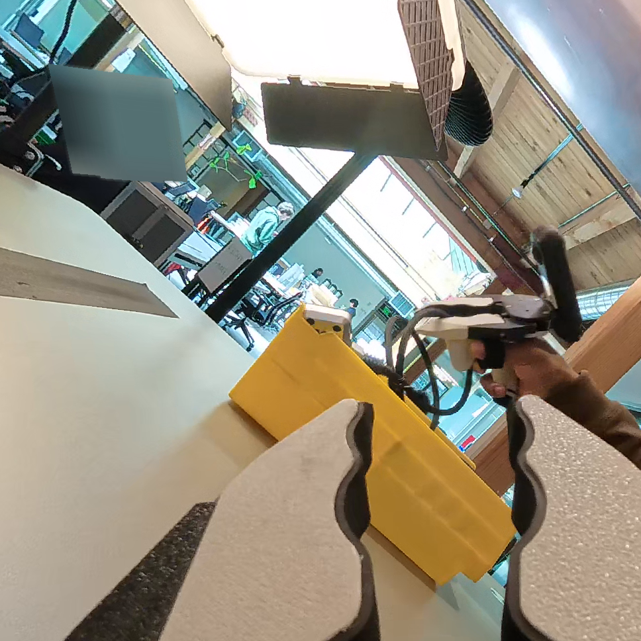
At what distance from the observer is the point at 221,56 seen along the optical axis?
2.317 feet

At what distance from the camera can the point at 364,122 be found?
0.703 m

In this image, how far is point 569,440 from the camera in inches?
3.80

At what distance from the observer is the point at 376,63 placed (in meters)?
0.639

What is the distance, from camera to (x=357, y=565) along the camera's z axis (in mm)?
74
